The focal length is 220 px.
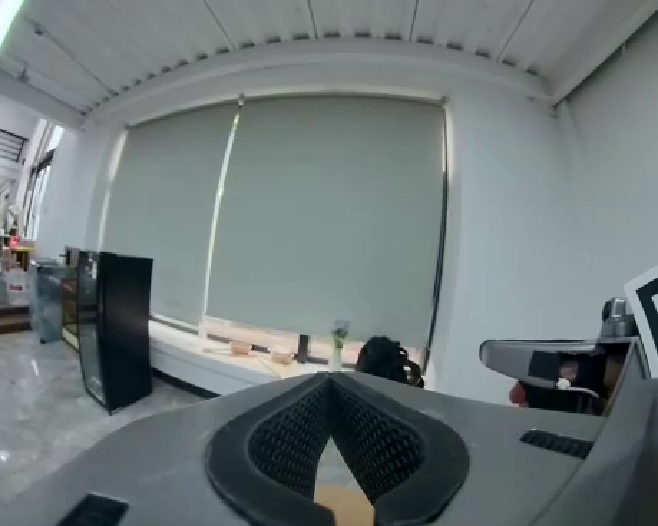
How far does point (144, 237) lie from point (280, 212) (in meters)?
1.446

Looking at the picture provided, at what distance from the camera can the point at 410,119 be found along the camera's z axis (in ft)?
4.686

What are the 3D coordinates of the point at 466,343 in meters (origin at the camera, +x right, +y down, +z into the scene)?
(0.831, 0.483, 1.139)

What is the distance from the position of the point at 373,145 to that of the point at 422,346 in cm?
147.1

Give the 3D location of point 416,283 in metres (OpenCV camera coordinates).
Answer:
(0.588, 0.135, 1.398)

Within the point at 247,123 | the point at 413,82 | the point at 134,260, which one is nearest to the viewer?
the point at 134,260

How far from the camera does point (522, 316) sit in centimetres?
110.3

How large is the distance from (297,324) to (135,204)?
2.061m

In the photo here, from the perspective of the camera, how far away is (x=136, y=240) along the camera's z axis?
171.1 centimetres

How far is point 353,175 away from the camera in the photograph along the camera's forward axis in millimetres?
1467

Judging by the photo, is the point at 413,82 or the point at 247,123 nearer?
the point at 413,82

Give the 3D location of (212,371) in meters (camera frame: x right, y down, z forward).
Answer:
(-0.825, 0.780, 1.331)

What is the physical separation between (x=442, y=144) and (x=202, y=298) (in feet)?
7.263

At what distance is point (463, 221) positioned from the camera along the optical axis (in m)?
1.181

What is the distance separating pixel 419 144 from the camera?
1.417 meters

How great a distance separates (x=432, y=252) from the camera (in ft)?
4.568

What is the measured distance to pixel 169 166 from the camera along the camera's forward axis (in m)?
1.681

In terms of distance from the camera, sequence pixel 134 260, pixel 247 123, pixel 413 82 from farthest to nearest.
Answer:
pixel 247 123 → pixel 413 82 → pixel 134 260

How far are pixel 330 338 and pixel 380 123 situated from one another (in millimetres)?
1585

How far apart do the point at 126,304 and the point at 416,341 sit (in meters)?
1.923

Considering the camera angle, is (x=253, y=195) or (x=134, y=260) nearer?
(x=134, y=260)

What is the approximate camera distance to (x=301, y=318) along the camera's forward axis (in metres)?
1.479

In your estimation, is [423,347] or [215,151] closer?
[423,347]
